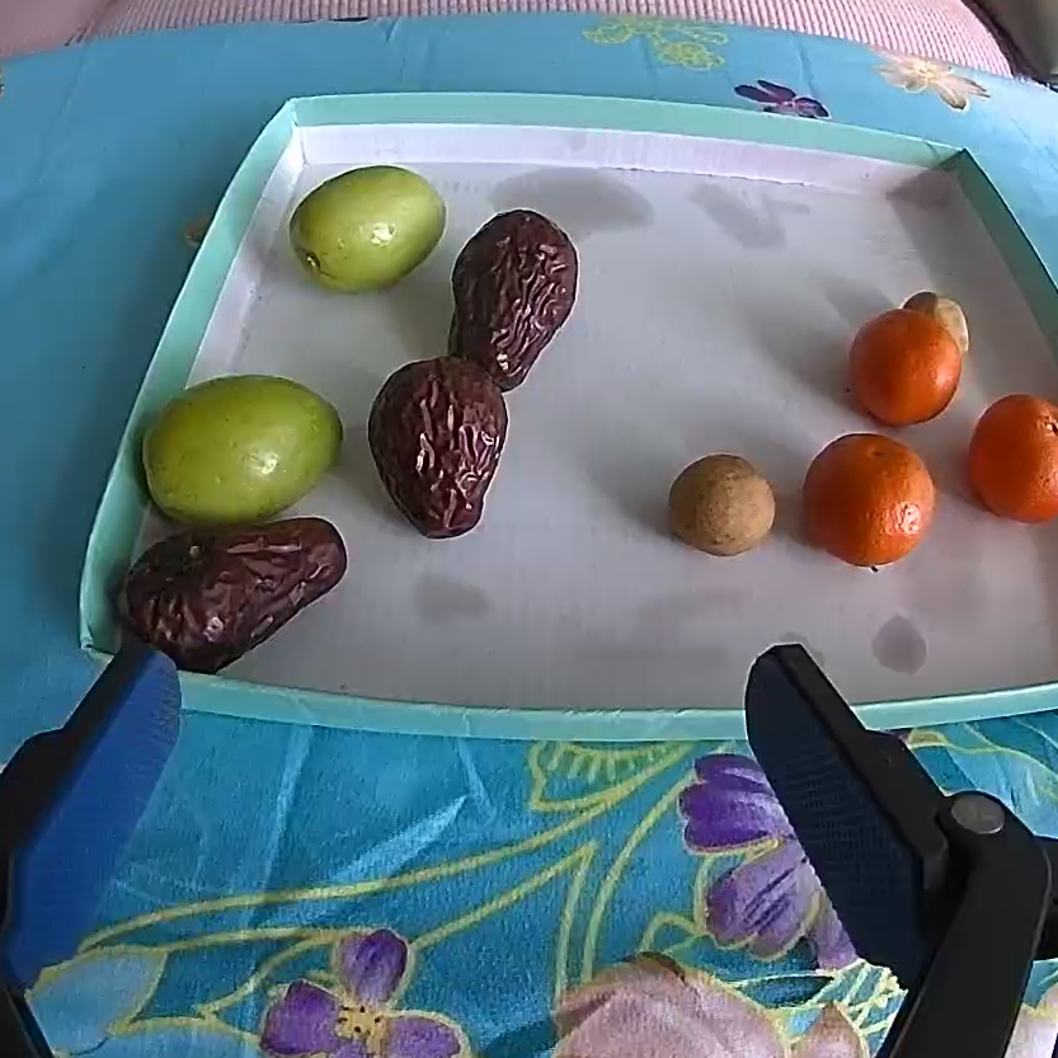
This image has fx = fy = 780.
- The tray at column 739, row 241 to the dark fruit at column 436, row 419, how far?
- I get 0.155 m.
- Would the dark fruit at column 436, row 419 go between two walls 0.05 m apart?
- yes
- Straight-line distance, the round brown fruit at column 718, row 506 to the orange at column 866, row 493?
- Looks like 0.039 m.
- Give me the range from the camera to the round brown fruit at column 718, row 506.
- The depth is 0.183 m.
